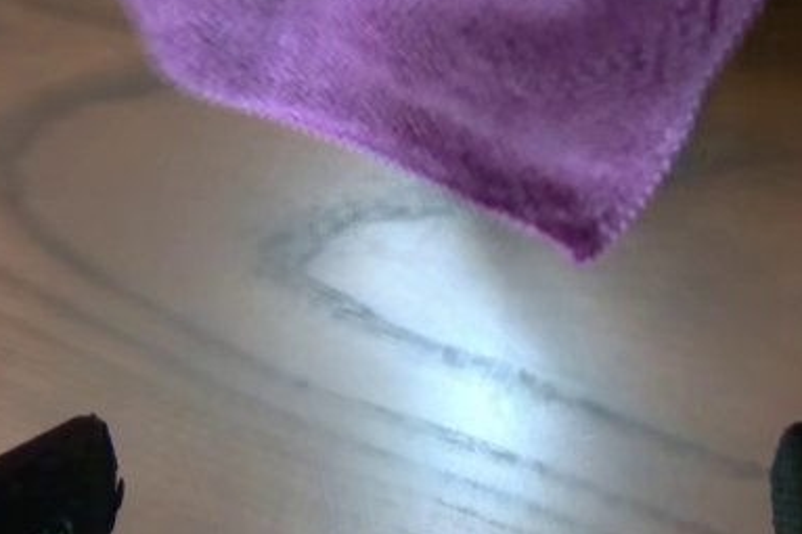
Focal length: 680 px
For the tool tip to get to the cloth @ <472, 9>, move it 0.6 cm right, 5.6 cm up and 5.5 cm forward.
